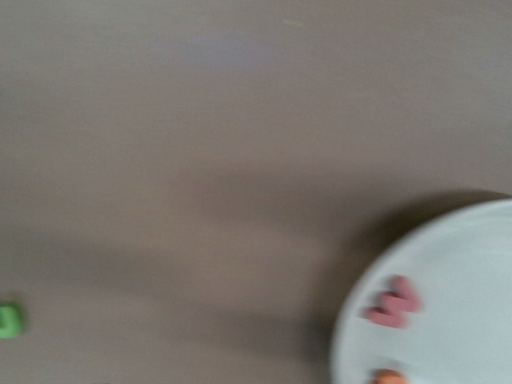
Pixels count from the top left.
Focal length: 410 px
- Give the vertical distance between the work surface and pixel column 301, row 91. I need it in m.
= 0.000
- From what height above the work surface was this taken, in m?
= 0.238
